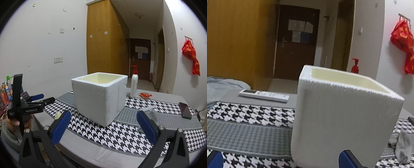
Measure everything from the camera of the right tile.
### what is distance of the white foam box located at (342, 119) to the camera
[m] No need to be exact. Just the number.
0.21

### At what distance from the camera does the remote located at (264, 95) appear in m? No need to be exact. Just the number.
0.53

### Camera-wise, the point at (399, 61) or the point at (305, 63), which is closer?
point at (399, 61)

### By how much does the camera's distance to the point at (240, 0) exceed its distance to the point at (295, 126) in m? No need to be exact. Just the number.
1.00

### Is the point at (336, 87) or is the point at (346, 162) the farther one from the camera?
point at (336, 87)

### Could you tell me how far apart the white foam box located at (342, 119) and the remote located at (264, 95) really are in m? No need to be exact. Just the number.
0.38

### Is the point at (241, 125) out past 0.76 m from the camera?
Nope.

